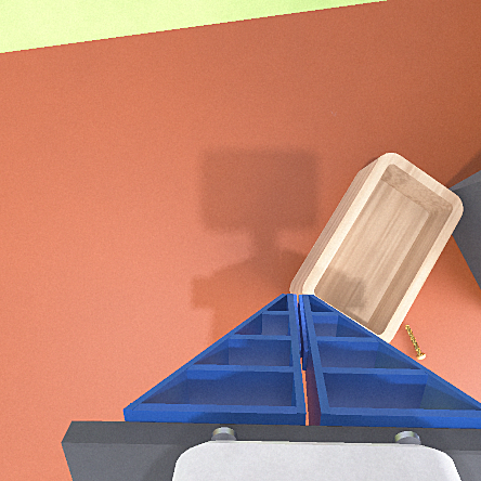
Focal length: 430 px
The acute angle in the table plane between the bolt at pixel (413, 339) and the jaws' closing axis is 63°.
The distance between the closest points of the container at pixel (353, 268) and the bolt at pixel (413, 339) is 1.8cm.
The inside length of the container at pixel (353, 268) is 8.8cm.
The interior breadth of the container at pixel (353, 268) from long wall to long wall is 4.7cm.
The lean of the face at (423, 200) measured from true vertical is 1°.
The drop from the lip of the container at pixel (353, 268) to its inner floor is 2.7cm.
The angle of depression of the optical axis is 83°.
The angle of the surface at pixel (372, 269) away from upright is 90°.
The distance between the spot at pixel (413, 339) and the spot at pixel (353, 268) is 6.1cm.
